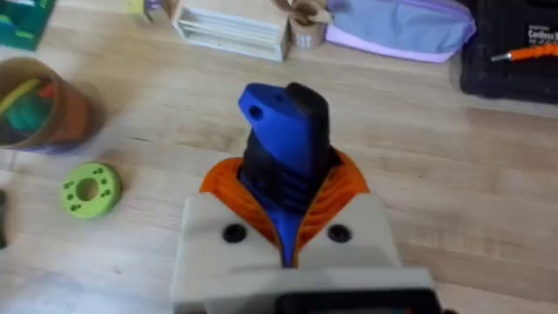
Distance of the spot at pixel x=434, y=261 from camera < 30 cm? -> Nope
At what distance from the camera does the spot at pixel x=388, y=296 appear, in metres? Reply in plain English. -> From where the picture was taken, the spot at pixel x=388, y=296 is about 0.102 m away.
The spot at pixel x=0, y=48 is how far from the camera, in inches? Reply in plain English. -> The distance from the camera to the spot at pixel x=0, y=48 is 24.4 in.
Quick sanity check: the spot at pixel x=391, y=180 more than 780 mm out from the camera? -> Nope
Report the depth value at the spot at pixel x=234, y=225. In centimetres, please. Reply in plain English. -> The spot at pixel x=234, y=225 lies at roughly 13.9 cm from the camera.
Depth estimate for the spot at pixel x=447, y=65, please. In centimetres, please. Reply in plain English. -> The distance from the camera to the spot at pixel x=447, y=65 is 56.5 cm.
